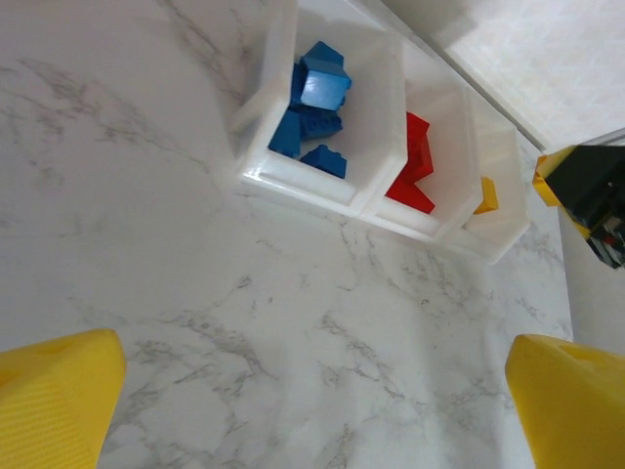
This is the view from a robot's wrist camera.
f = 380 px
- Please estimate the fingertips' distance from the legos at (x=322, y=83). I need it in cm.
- 28.0 cm
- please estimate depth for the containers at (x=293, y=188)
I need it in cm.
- 30.7 cm
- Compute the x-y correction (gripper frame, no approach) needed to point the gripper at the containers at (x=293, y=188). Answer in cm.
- 1.9 cm left, 4.7 cm down
